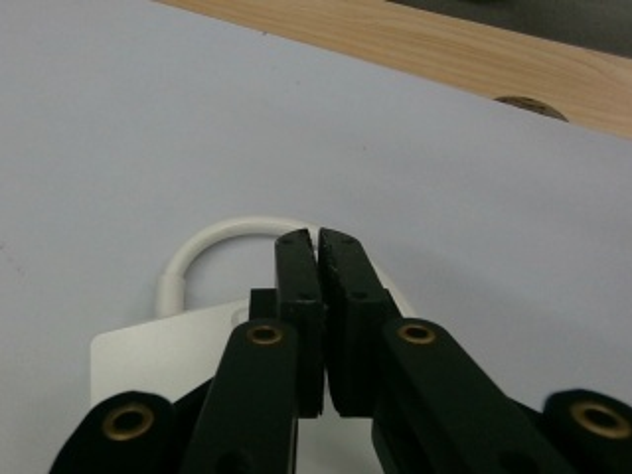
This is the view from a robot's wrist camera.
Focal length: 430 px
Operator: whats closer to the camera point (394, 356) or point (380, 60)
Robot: point (394, 356)
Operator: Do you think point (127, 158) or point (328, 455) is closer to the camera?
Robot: point (328, 455)
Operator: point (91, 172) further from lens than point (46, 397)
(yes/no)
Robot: yes
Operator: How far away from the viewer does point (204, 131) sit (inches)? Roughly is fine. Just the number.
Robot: 8
